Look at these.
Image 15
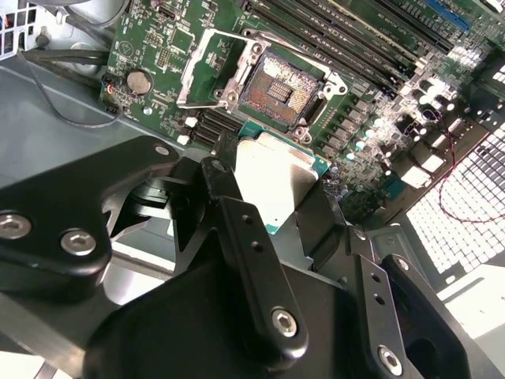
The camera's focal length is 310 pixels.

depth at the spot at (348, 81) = 27.1 centimetres.
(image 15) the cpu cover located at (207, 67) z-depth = 26.8 centimetres.
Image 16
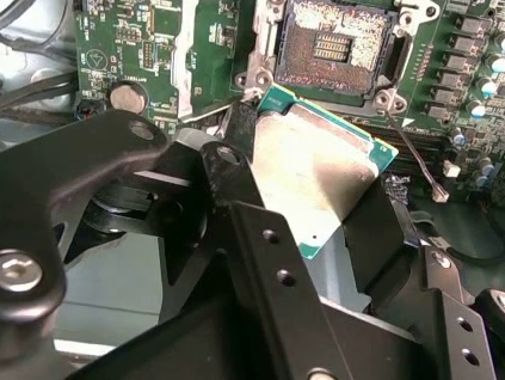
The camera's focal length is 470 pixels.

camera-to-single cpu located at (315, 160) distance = 14.3 centimetres.
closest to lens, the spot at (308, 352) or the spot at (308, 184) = The spot at (308, 352).
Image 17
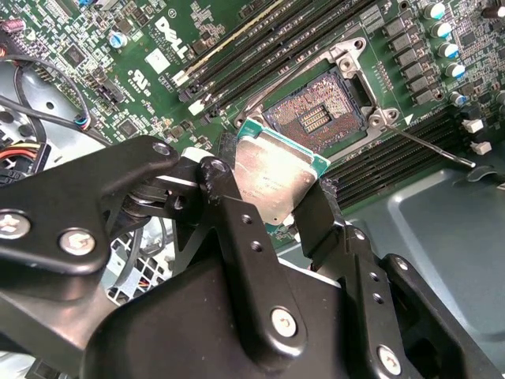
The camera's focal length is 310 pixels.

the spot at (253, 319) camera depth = 6.2 centimetres.
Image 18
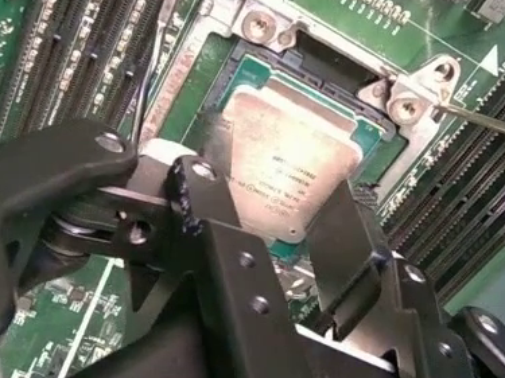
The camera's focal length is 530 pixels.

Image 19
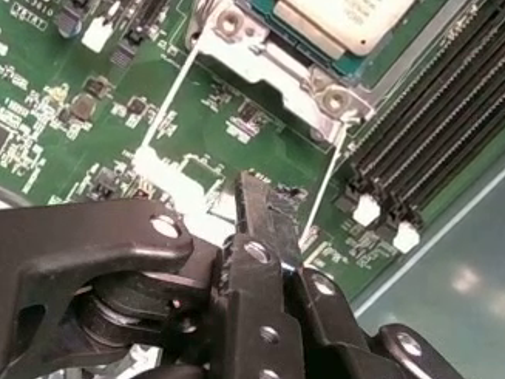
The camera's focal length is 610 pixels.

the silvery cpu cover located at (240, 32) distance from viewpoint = 21.3 centimetres.
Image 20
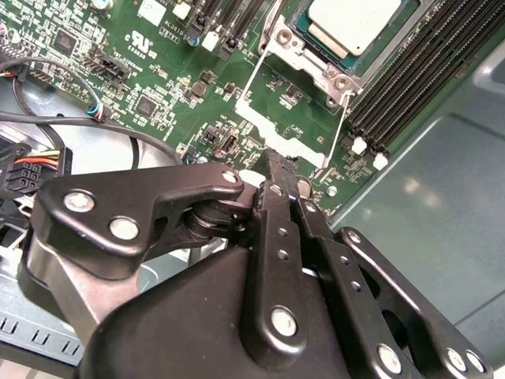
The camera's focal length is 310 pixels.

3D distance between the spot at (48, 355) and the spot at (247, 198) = 18.6 centimetres.
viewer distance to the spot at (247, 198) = 12.1 centimetres.
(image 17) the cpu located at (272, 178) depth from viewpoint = 14.8 centimetres.
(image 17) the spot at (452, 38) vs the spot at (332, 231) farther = The spot at (452, 38).
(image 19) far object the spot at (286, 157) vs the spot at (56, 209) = The spot at (286, 157).
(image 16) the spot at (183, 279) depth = 10.5 centimetres.
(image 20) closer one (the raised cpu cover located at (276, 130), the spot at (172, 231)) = The spot at (172, 231).
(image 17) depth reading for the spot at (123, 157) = 9.3 centimetres.
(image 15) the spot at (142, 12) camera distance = 24.5 centimetres.
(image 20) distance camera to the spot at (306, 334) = 6.3 centimetres.
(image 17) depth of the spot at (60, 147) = 26.7 centimetres.
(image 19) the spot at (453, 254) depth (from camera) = 23.8 centimetres.
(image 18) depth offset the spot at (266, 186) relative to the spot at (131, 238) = 4.8 centimetres.
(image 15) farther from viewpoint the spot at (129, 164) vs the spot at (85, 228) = The spot at (129, 164).
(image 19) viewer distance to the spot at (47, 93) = 22.3 centimetres.
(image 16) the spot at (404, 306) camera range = 10.4 centimetres.
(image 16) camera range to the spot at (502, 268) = 27.2 centimetres.
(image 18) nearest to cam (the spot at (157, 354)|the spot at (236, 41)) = The spot at (157, 354).
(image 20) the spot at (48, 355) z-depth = 20.1 centimetres.
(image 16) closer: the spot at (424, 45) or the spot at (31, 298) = The spot at (31, 298).
